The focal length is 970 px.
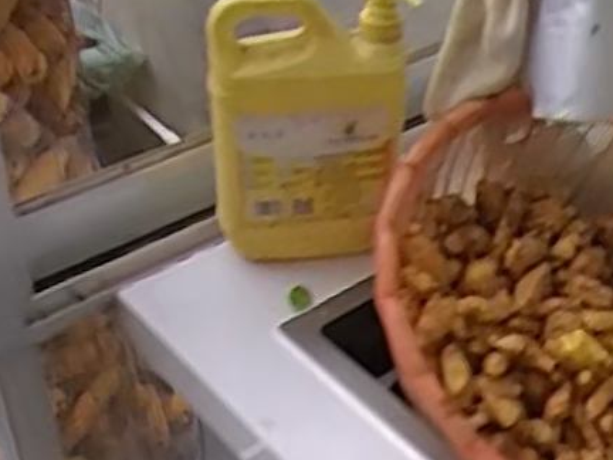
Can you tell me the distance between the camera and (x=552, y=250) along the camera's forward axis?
0.78 metres

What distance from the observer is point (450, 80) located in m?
0.73

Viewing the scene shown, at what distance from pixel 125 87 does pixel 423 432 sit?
1.53 metres

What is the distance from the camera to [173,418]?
1.85 m

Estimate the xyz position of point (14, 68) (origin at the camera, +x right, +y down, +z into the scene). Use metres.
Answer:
(-0.369, -0.205, 1.268)

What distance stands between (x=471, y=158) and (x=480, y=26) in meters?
0.12

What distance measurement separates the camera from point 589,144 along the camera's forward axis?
853mm

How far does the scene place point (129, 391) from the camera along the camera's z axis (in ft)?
5.75

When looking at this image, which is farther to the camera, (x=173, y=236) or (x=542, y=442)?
(x=173, y=236)

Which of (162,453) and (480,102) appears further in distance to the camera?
(162,453)

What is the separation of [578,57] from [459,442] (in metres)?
0.27

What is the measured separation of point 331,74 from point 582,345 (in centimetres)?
27.4

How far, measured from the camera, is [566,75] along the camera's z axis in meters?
0.67

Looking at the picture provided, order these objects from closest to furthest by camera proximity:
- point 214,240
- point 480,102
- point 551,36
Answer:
point 551,36
point 480,102
point 214,240

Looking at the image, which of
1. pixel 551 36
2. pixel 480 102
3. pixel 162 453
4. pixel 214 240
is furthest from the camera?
pixel 162 453

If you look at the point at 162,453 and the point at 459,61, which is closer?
the point at 459,61

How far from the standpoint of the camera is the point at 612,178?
33.22 inches

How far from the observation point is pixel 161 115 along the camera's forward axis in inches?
84.26

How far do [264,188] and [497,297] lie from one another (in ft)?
0.65

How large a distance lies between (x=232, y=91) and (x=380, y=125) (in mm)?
115

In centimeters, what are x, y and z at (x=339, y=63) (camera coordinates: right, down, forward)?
(2.4, -12.1, 70.4)

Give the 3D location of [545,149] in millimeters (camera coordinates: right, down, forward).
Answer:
(219, -74, 876)

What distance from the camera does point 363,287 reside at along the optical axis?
78.0 cm
